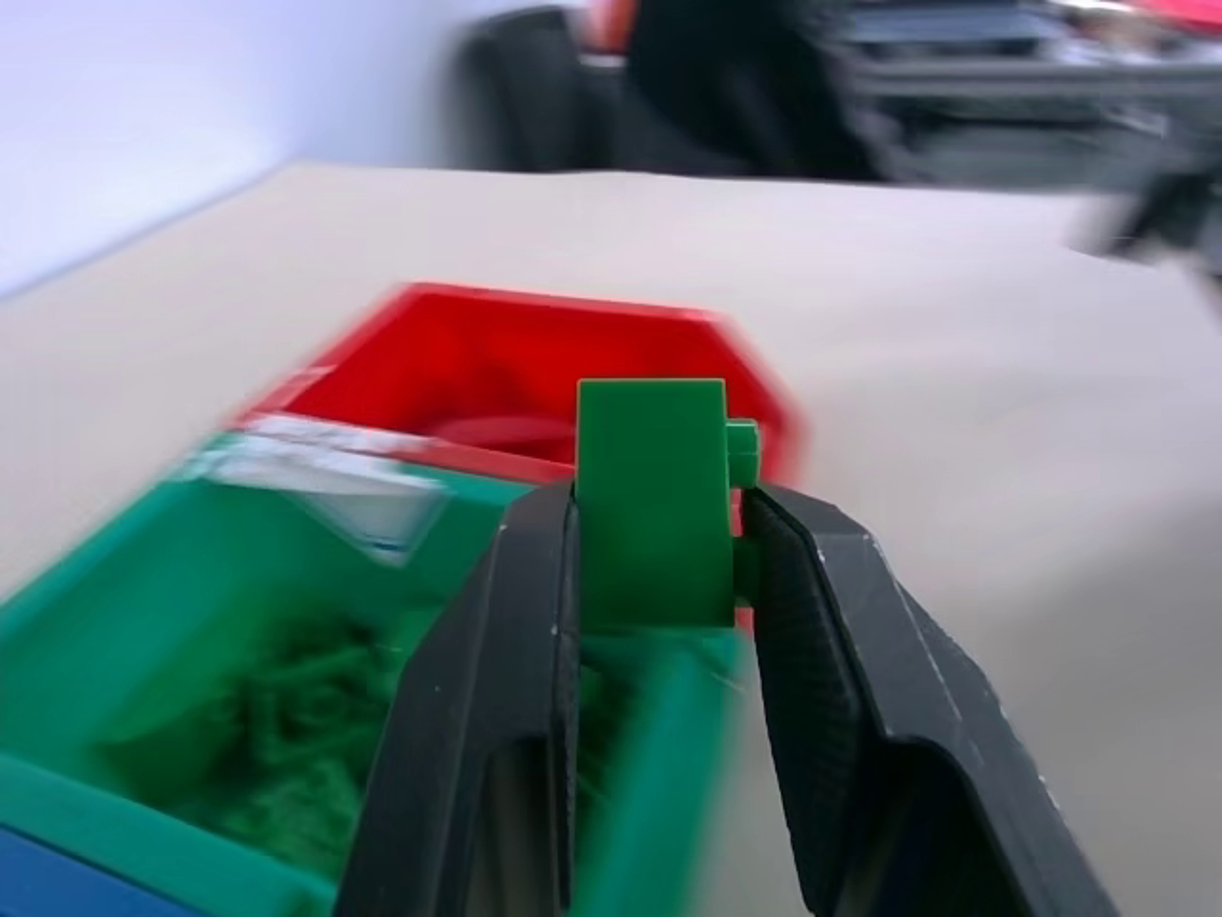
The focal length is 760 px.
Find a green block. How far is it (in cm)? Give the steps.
Pixel: (653, 501)
Edges: (666, 379), (666, 625)
Apparent size = 625 - 379 = 246 px
Real size ≈ 3.1 cm
Depth = focal length × real size / apparent size = 760 × 3.1 / 246 = 9.6 cm
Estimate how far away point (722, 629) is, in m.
0.089
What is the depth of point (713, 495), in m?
0.092
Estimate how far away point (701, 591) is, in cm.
8.9
